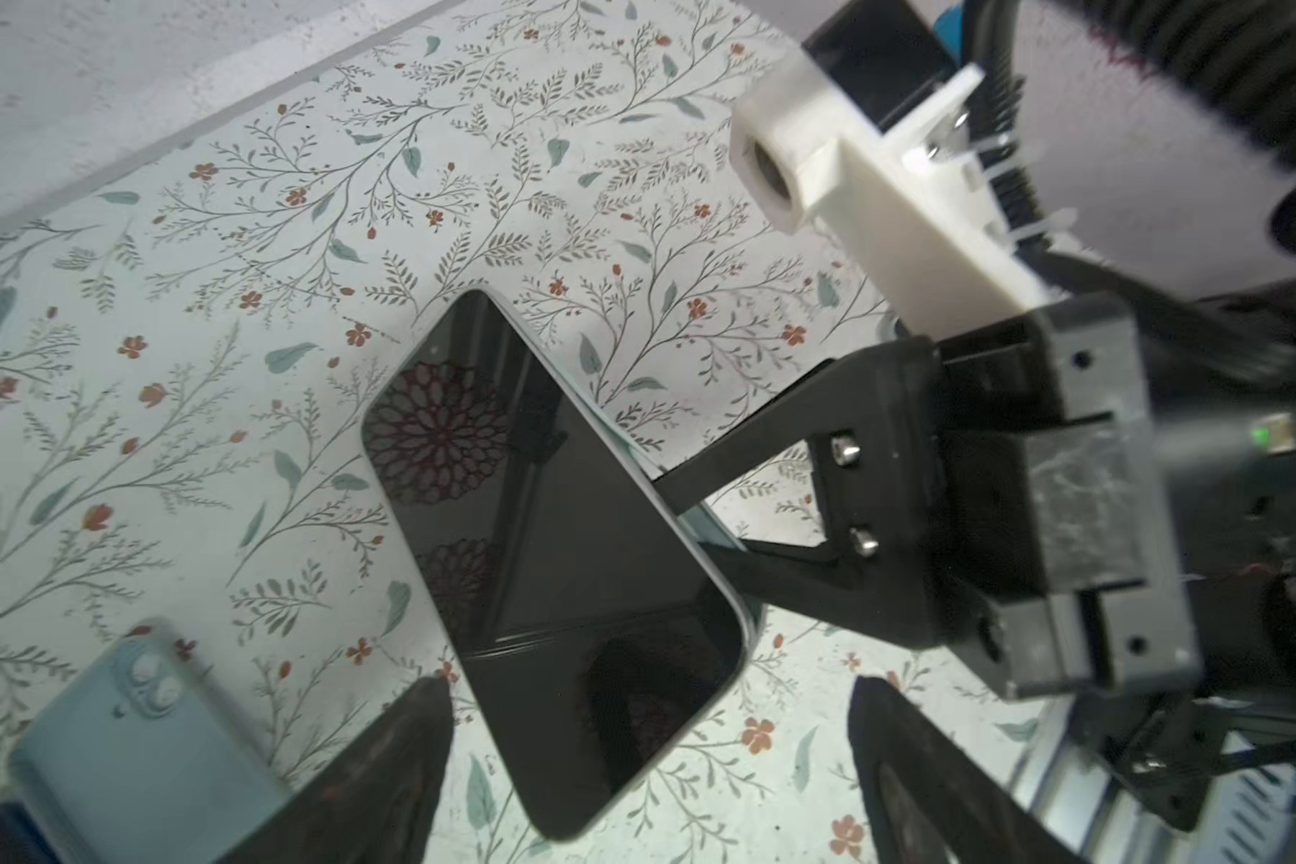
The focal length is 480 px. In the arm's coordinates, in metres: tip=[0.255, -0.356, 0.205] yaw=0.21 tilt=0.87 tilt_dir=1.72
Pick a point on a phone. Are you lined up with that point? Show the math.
Phone: pixel (597, 703)
Where the gripper would land, going straight down: (641, 700)
Error right in the image ≈ -0.009 m
Error up in the image ≈ -0.001 m
Image right, in the arm's axes = (cos(yaw), sin(yaw)) = (cos(0.21), sin(0.21)) = (0.978, 0.208)
Image up, in the arm's axes = (-sin(yaw), cos(yaw)) = (-0.208, 0.978)
Move = error right · image right + error up · image up = -0.009 · (0.978, 0.208) + (-0.001) · (-0.208, 0.978) = (-0.009, -0.003) m
New position = tip + move = (0.255, -0.356) + (-0.009, -0.003) = (0.246, -0.359) m
Distance to move = √((-0.009)² + (-0.003)²) = 0.009 m
Lined up (within 0.02 m)? 0.009 < 0.02, so yes
